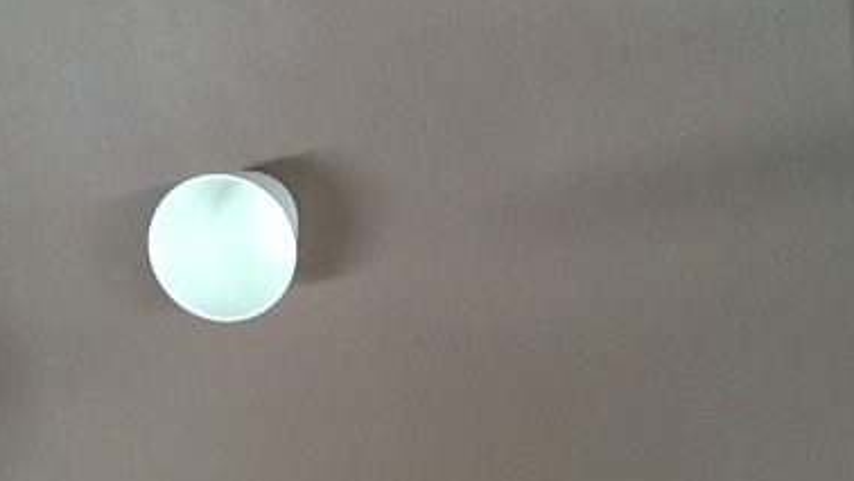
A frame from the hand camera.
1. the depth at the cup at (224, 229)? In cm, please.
Somewhere near 44.8 cm.
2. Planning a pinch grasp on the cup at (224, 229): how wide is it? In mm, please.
Maybe 76 mm.
